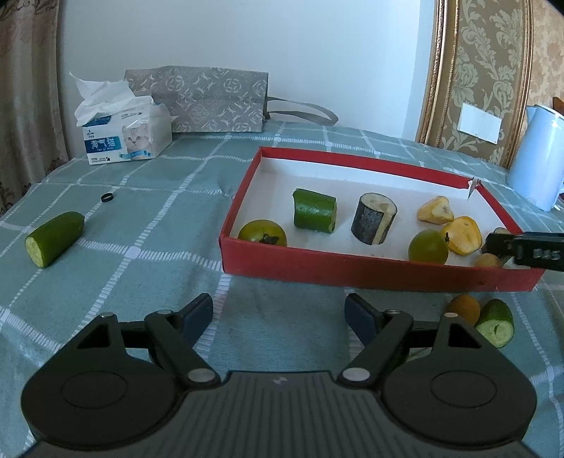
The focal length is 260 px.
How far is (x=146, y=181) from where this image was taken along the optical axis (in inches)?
11.92

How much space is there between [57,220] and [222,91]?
1.202 ft

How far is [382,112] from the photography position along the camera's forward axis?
0.697 metres

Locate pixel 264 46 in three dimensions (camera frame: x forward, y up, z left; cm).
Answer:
(61.1, 53.4, 4.4)

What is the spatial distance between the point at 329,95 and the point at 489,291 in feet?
2.239

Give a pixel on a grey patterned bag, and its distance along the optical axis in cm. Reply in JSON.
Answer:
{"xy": [208, 100], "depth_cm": 43.5}

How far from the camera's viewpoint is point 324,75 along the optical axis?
0.652 metres

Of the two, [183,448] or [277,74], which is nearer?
[183,448]

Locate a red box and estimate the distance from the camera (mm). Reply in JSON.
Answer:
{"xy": [352, 273], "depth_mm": 175}

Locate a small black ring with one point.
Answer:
(106,197)

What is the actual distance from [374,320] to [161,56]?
884mm

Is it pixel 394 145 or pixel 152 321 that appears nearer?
pixel 152 321

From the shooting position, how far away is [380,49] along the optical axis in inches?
23.01

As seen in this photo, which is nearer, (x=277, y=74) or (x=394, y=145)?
(x=394, y=145)

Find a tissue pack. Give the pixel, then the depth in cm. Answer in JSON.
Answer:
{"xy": [123, 135], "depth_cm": 32.9}

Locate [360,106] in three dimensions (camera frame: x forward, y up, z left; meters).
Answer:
(0.695, 0.384, -0.241)

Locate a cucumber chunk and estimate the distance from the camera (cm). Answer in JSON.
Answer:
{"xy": [313, 215], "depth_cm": 22.1}

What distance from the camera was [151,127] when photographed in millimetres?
338

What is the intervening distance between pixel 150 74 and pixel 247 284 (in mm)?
466

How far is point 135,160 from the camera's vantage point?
0.363 m

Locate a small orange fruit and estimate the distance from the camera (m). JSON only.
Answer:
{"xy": [465, 308], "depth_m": 0.148}

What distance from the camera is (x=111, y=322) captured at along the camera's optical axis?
0.269 ft

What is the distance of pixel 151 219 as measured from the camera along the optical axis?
0.241 metres
